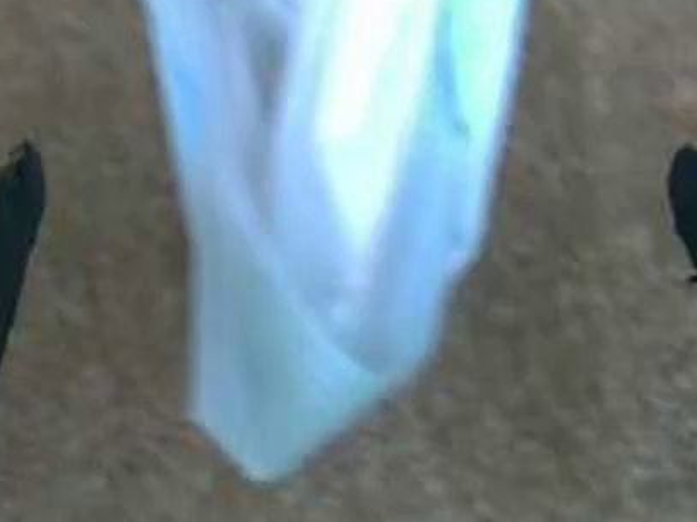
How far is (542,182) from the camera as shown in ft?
0.47

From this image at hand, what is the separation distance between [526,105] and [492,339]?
3.1 cm

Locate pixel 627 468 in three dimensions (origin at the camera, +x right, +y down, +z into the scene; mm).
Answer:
(45, 25, 138)

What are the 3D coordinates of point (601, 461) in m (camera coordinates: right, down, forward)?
(0.041, 0.024, 0.139)

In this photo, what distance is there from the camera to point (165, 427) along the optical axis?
14.6 cm

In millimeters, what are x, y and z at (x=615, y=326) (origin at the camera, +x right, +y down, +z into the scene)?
(44, 8, 139)

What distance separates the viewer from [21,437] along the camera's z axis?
14.9 centimetres

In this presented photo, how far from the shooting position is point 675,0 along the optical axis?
14.1 cm

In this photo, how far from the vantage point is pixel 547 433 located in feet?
0.46

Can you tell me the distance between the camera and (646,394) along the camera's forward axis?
0.14 m

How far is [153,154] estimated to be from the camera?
0.489 ft

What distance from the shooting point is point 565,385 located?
14.0 centimetres

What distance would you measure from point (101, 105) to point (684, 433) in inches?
4.31

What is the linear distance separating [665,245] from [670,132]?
0.047 ft

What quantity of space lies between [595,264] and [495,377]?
22mm

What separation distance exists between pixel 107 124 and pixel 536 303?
0.08 metres

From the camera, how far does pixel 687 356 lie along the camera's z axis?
0.14 meters
